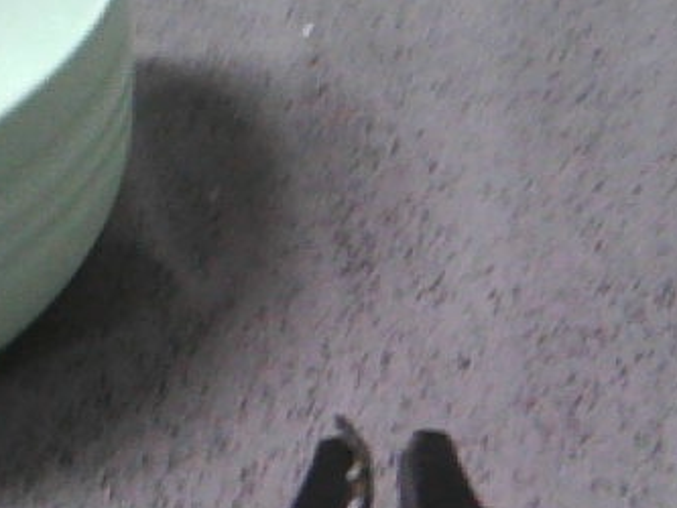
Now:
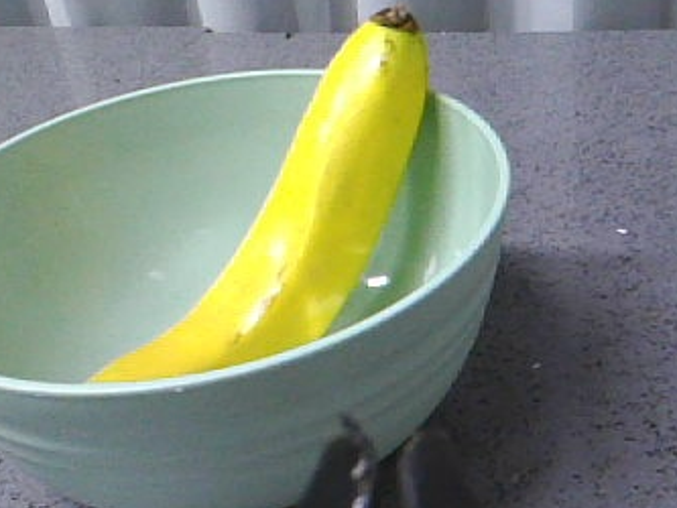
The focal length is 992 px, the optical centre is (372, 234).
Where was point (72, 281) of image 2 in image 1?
out of view
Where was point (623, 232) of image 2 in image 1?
[308, 30]
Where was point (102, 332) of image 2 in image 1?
out of view
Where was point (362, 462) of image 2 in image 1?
on the gripper
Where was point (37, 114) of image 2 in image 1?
out of view
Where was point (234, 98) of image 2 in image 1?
out of view
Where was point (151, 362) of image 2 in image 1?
out of view
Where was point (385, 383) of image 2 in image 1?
out of view
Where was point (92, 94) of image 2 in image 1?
out of view
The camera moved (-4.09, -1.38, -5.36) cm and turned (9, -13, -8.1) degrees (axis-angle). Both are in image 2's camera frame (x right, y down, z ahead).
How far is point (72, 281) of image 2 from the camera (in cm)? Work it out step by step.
Same point in image 1: out of view, so can't triangulate
Estimated depth ≈ 39.3 cm
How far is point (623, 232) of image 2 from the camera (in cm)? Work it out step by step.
Same point in image 1: (308, 30)
Lens distortion: small
With the camera's turn undone = (308, 30) rotated by (-9, 13, 8.1) degrees = (552, 196)
Disparity in x = 552 - 623 = -71 px
Pixels from centre = 552 - 372 = 180 px
Depth = (focal length × move right - pixels from centre × move ahead) / disparity = (992 × (-4.09) - 180 × (-5.36)) / (-71) = (-4057.28 - (-964.8)) / (-71) = -3092.48 / (-71) = 43.6 cm
